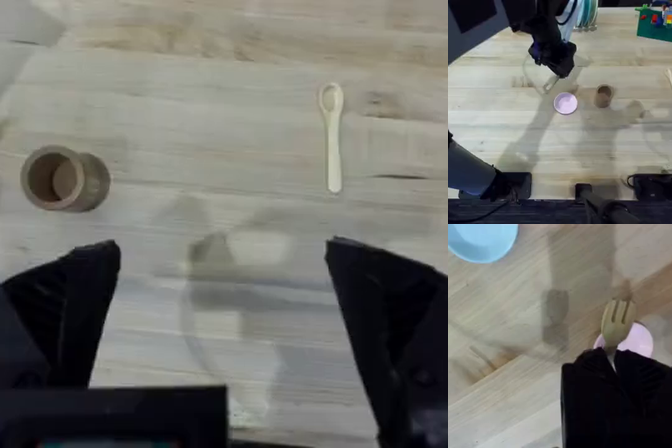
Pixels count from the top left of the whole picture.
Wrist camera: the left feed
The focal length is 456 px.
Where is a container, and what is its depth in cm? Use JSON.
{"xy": [64, 178], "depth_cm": 44.2}
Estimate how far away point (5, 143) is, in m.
0.46
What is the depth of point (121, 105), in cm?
46.4
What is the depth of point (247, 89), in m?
0.46
